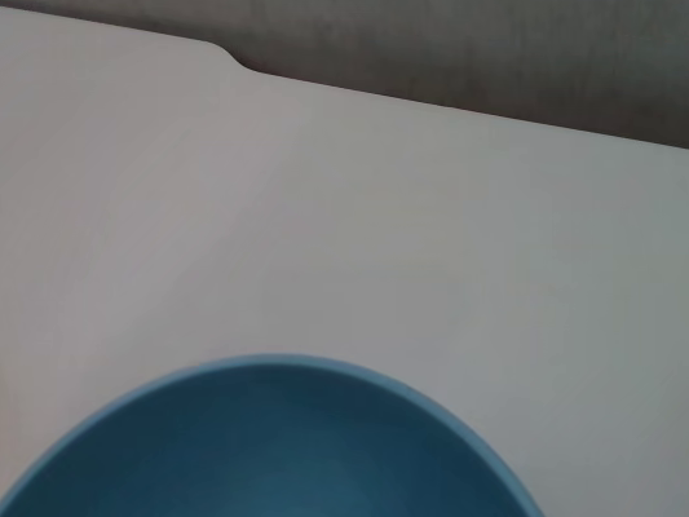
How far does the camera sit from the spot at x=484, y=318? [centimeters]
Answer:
39.5 centimeters
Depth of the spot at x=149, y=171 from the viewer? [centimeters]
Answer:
50.2 centimeters
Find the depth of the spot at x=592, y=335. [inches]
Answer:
15.0 inches
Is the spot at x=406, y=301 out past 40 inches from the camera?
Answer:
no
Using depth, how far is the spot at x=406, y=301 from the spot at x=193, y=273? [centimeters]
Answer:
12.1 centimeters
